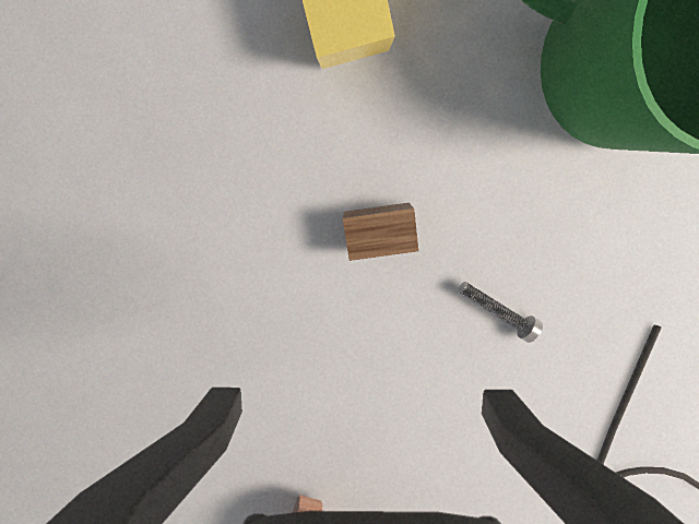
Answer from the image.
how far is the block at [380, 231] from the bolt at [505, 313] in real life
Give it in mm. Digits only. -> 90
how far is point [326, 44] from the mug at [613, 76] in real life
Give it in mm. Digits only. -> 118
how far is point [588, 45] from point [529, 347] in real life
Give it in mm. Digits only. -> 169
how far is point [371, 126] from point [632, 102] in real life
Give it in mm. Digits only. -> 121
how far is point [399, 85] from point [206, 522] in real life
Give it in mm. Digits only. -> 312
